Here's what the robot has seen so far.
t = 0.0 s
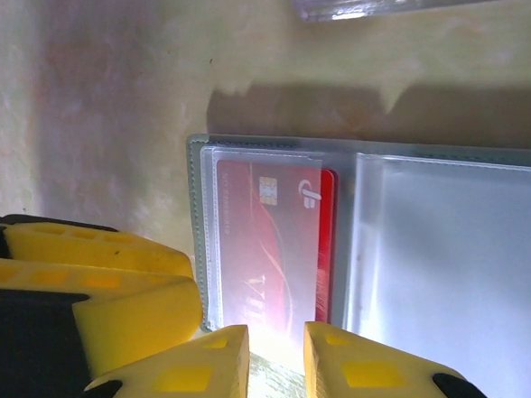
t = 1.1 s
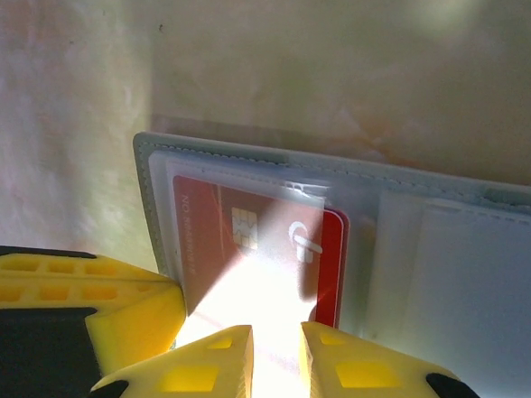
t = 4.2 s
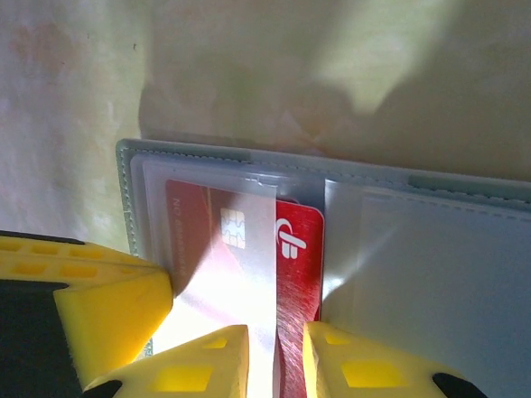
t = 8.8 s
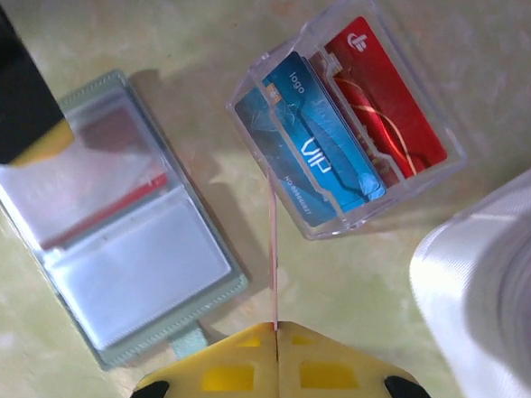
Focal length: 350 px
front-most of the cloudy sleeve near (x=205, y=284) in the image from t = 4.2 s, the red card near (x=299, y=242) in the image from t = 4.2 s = the red card
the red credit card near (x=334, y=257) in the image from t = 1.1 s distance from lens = 8.3 centimeters
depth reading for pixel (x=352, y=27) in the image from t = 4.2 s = 7.5 centimeters
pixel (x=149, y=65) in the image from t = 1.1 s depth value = 11.4 centimeters
